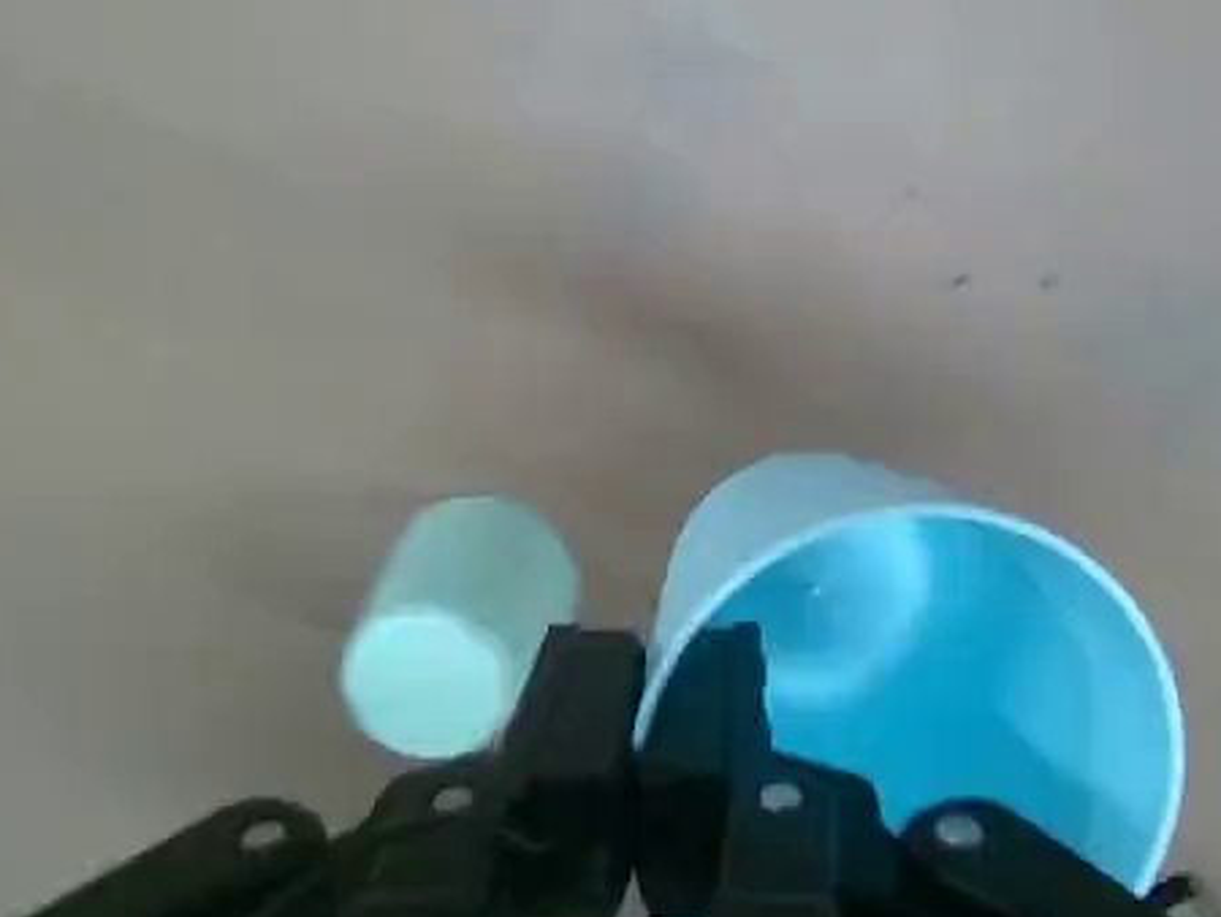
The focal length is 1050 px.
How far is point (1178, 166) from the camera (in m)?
0.379
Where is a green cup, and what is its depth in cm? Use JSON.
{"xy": [459, 628], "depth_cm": 33.8}
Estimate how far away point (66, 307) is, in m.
0.405
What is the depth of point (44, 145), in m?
0.392
